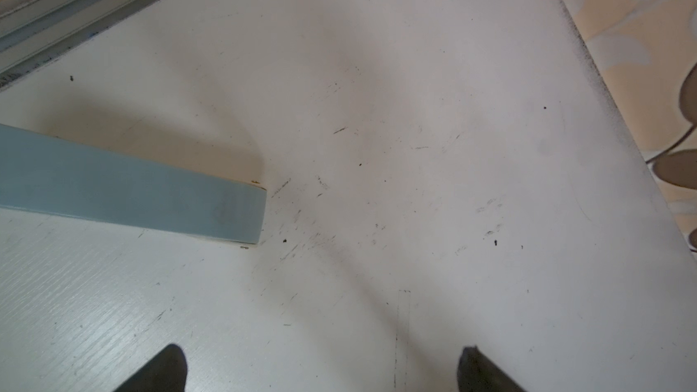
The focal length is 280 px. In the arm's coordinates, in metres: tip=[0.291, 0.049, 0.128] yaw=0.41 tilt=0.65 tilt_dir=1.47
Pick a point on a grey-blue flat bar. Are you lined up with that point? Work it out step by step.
Grey-blue flat bar: pixel (99, 191)
Going straight down, the gripper lands at: (263, 294)
Gap right in the image ≈ -0.086 m
Gap up in the image ≈ 0.060 m
Image right, in the arm's axes = (cos(yaw), sin(yaw)) = (cos(0.41), sin(0.41)) = (0.917, 0.399)
Image up, in the arm's axes = (-sin(yaw), cos(yaw)) = (-0.399, 0.917)
Move = gap right · image right + gap up · image up = -0.086 · (0.917, 0.399) + 0.060 · (-0.399, 0.917) = (-0.103, 0.021) m
Target = tip + move = (0.291, 0.049) + (-0.103, 0.021) = (0.188, 0.070) m
Distance to move = √((-0.103)² + 0.021²) = 0.105 m
Lined up (within 0.02 m)? 0.105 ≥ 0.02, so no
